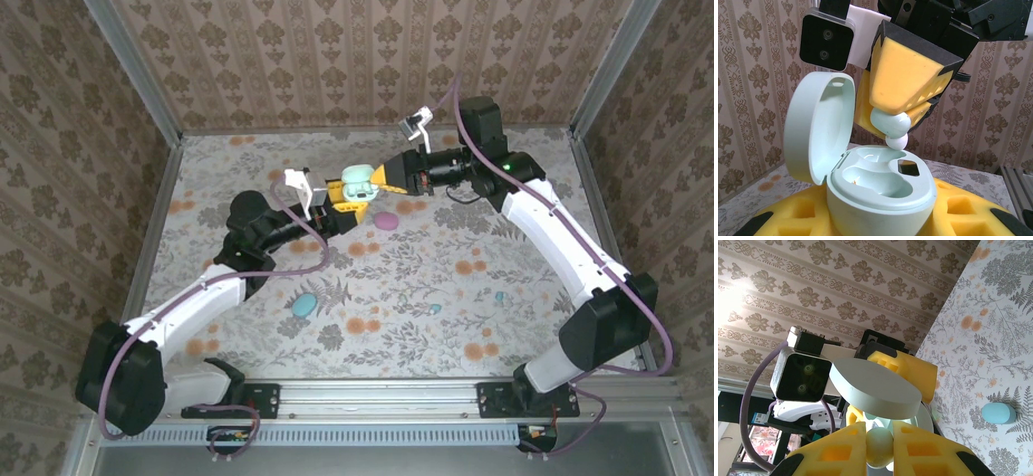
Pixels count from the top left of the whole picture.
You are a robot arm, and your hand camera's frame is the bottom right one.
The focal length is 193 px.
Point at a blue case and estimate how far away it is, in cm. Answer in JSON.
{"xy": [998, 413], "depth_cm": 36.9}
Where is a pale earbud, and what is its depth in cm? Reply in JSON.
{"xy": [879, 445], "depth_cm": 8.1}
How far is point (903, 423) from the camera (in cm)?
8.7
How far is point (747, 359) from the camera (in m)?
0.706
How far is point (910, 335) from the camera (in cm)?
78.5
